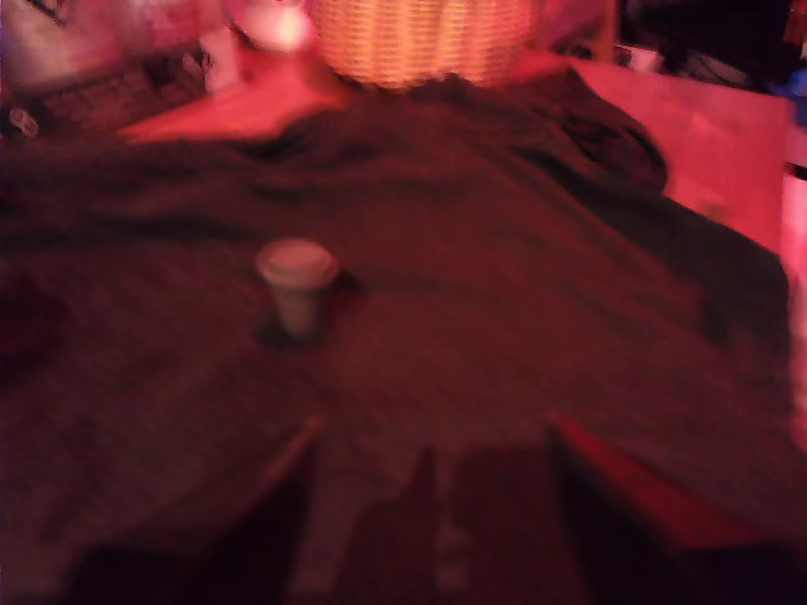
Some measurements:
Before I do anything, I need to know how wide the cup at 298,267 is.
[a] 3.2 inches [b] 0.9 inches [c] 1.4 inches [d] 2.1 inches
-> [c] 1.4 inches
